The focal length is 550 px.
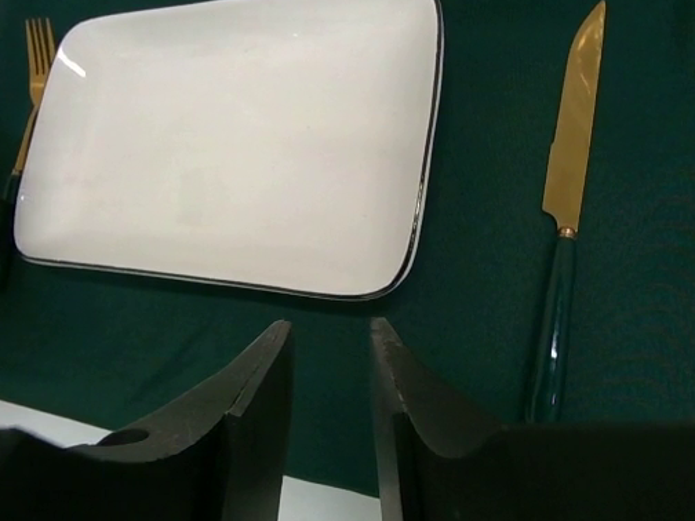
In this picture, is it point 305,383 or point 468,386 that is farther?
point 305,383

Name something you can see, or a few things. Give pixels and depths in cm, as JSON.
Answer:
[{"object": "knife", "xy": [570, 174], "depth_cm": 23.7}]

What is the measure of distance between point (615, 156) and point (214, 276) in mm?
189

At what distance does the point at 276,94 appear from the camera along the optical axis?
0.298 m

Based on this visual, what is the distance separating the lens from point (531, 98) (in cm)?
25.1

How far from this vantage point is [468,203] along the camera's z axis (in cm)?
25.1

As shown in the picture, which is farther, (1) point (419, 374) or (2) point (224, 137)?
(2) point (224, 137)

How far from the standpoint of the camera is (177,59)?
328 millimetres

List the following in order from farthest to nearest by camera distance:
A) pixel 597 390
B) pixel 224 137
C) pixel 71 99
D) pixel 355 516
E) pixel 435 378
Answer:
pixel 71 99
pixel 224 137
pixel 355 516
pixel 597 390
pixel 435 378

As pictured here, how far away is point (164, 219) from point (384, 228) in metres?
0.136

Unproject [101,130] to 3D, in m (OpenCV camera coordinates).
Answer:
(-0.156, -0.082, 0.344)

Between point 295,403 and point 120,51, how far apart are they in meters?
0.246

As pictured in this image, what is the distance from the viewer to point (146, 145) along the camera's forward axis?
327mm

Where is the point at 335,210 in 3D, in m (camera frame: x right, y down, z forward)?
(-0.006, -0.025, 0.270)

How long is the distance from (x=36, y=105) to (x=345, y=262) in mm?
269

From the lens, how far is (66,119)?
1.125 feet

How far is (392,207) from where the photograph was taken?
0.248m

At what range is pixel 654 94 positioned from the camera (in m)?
0.231
